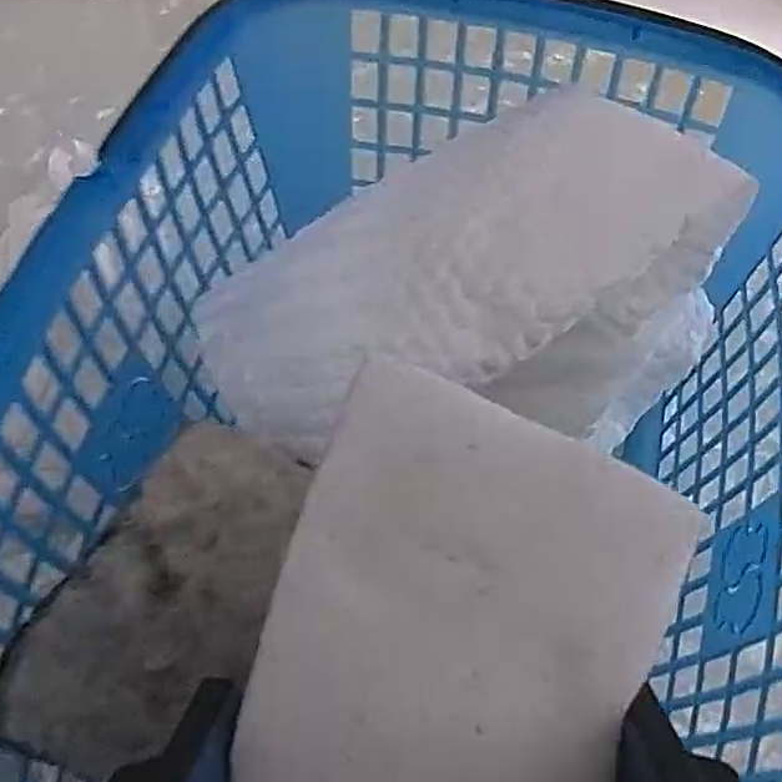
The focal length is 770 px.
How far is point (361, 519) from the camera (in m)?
0.115
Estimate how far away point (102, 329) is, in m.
0.180
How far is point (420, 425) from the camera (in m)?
0.117
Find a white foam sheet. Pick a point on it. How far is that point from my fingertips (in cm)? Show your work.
Where the fingertips would meet: pixel (434, 705), depth: about 12.9 cm
White foam sheet: pixel (478, 588), depth: about 11.2 cm
Ahead = object depth - fingertip depth = 11.2 - 12.9 = -1.7 cm
Right of the fingertips: about 0.6 cm
Down from the fingertips: about -2.3 cm
Total distance = sqrt(ahead^2 + right^2 + down^2) = sqrt((-1.7)^2 + 0.6^2 + (-2.3)^2) = 2.9 cm
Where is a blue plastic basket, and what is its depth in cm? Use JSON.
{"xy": [326, 75], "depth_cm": 23.6}
